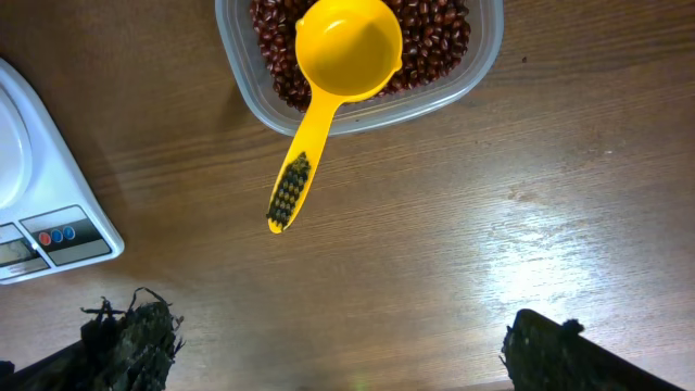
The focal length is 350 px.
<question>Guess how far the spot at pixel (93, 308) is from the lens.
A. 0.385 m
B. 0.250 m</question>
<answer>A. 0.385 m</answer>
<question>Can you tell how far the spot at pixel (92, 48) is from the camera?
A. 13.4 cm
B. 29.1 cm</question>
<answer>B. 29.1 cm</answer>
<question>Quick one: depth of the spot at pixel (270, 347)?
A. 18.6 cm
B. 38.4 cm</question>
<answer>B. 38.4 cm</answer>
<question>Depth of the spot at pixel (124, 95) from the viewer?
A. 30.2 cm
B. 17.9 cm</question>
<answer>A. 30.2 cm</answer>
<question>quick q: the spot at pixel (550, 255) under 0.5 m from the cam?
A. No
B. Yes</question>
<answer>B. Yes</answer>
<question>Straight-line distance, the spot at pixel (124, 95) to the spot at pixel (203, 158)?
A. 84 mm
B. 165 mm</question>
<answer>A. 84 mm</answer>
